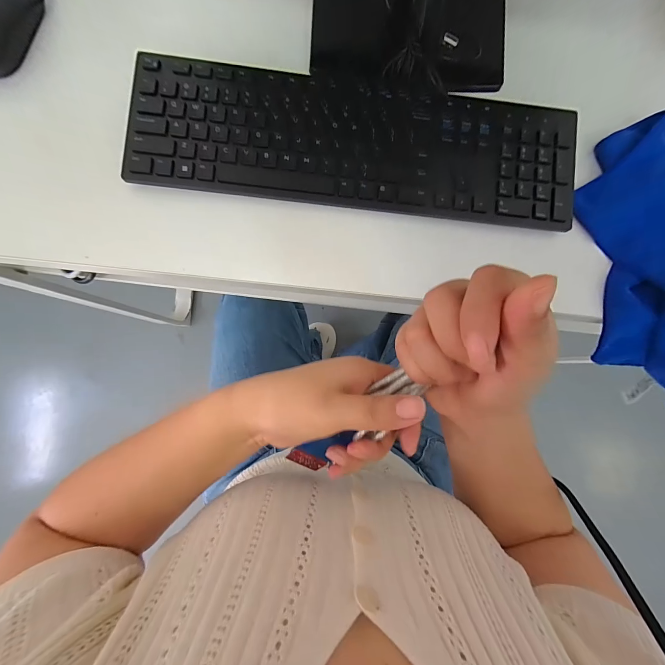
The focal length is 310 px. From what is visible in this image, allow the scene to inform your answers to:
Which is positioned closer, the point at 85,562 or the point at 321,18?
the point at 85,562

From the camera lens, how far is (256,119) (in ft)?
0.970

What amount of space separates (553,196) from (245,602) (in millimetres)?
414

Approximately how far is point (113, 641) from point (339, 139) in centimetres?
38.7

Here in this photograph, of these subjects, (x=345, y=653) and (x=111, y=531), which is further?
(x=111, y=531)

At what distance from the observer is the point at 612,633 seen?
178mm

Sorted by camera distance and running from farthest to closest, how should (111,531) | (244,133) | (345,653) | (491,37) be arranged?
(491,37) → (244,133) → (111,531) → (345,653)

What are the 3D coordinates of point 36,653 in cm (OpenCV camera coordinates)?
(-14.5, 15.6, 15.1)

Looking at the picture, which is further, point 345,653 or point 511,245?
point 511,245

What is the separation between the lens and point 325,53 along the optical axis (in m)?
0.315

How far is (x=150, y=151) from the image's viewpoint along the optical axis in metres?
0.286

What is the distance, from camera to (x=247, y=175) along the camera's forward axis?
29.4 centimetres

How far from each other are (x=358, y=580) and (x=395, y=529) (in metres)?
0.045

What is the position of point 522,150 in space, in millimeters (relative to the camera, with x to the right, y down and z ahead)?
(190, -182, 310)

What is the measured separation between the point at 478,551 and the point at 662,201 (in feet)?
1.190

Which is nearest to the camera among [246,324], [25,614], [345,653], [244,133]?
[345,653]

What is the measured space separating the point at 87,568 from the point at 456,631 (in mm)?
225

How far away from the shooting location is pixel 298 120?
29.7 centimetres

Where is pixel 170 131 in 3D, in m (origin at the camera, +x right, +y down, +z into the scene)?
(-0.151, -0.188, 0.289)

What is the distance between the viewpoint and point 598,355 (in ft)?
1.103

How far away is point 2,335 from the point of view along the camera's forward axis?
1.228m

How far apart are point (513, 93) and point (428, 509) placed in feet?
1.506

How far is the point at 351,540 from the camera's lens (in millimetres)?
200
